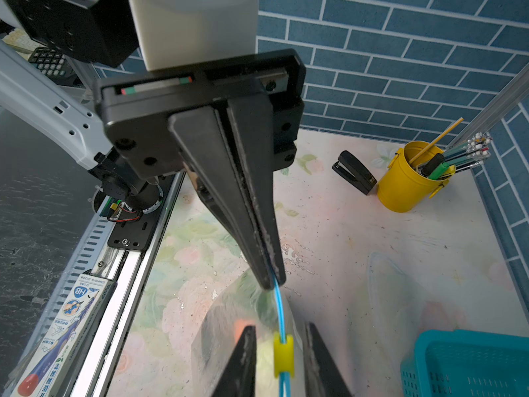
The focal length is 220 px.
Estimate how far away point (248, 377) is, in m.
0.070
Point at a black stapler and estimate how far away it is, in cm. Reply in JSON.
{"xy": [355, 172], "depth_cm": 50.6}
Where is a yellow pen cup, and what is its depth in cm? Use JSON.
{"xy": [403, 179], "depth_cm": 44.0}
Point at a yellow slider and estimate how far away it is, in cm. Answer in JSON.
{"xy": [284, 354], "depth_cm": 8.6}
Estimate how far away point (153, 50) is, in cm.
9.3
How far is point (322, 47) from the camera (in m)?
0.481
